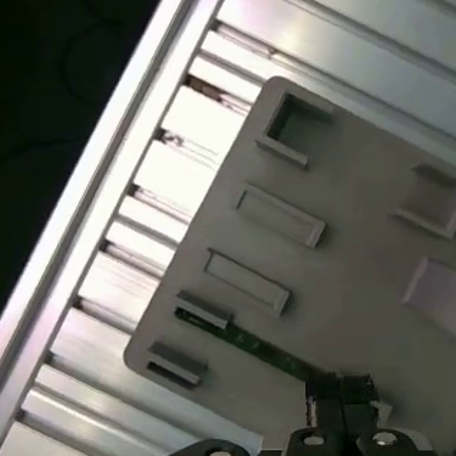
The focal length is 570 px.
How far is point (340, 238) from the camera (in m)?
0.359
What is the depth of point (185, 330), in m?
0.354
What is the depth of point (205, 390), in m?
0.354
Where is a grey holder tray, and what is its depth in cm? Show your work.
Position in the image: (344, 253)
Edges: (284, 439), (432, 158)
Size in the image = √((432 − 284)² + (439 − 158)²) = 318 px
True size ≈ 19.7 cm
Depth = focal length × true size ÷ size in the image = 570 × 19.7 ÷ 318 = 35.3 cm
